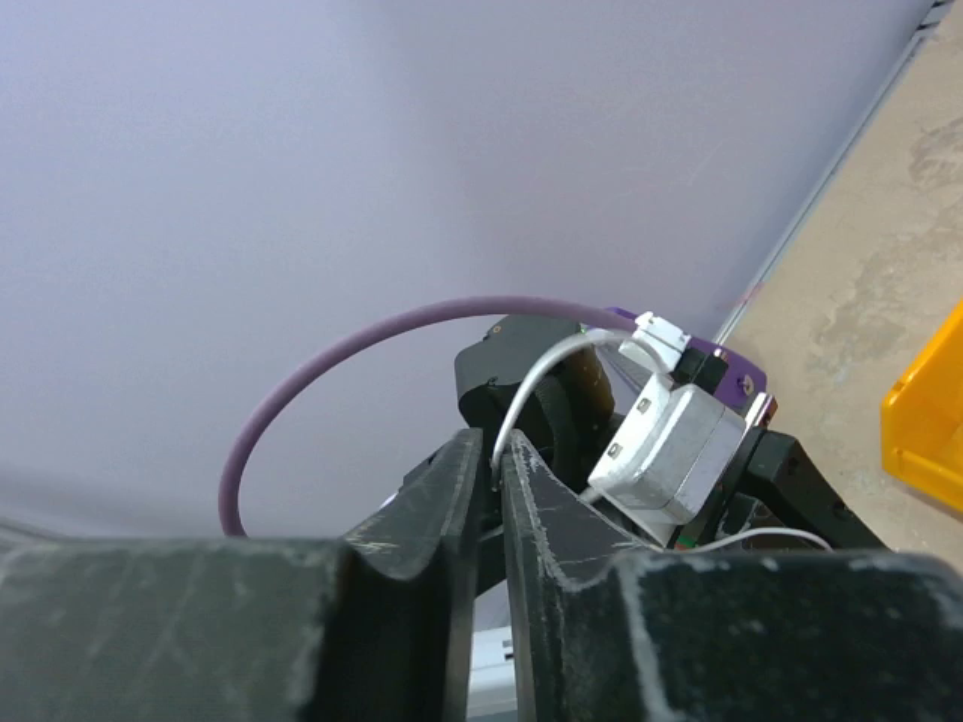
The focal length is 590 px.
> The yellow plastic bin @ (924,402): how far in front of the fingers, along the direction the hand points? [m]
In the gripper's forward direction, the gap from the tips to the yellow plastic bin @ (924,402) measures 0.178 meters.
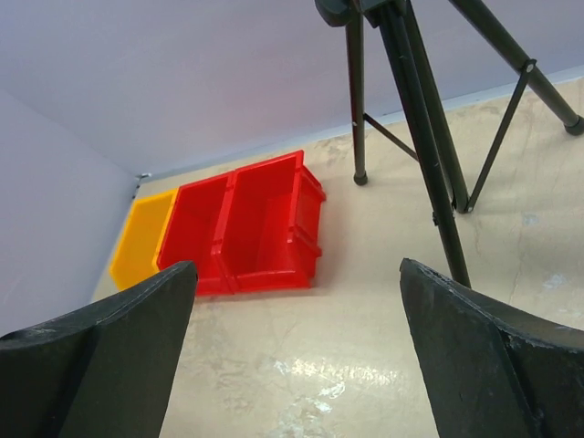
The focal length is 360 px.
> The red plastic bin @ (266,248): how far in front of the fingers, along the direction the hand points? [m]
In the gripper's forward direction, the gap from the tips to the red plastic bin @ (266,248) measures 0.235 meters.
